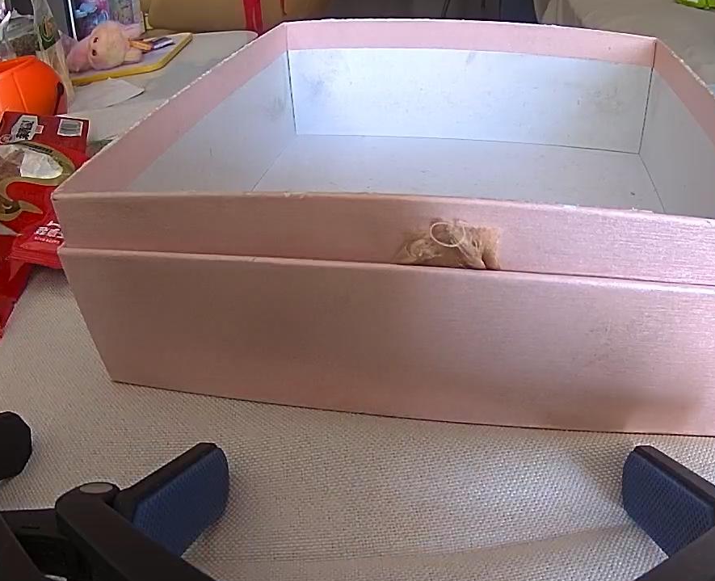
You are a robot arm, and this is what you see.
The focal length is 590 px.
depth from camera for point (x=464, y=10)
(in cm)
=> Approximately 301.3 cm
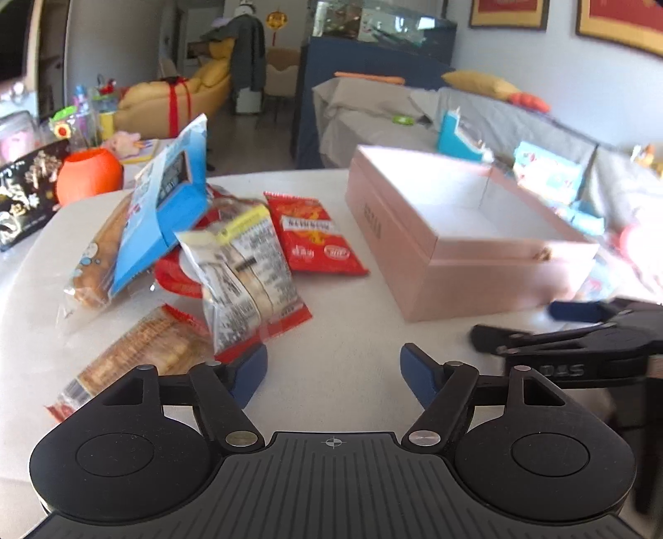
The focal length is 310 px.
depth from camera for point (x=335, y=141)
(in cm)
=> Approximately 146.4 cm
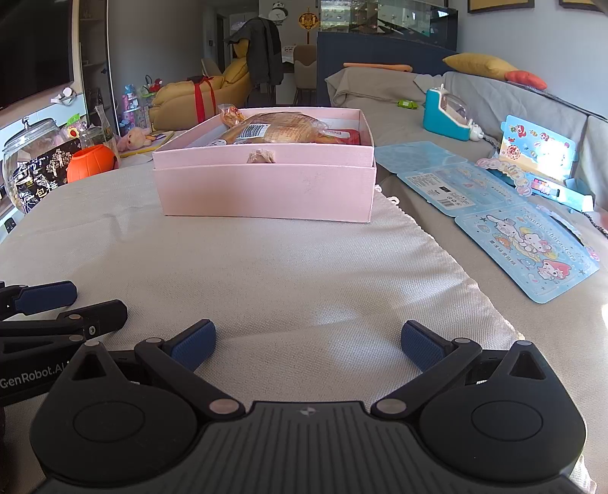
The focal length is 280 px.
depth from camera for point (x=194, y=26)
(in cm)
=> Approximately 348.7 cm
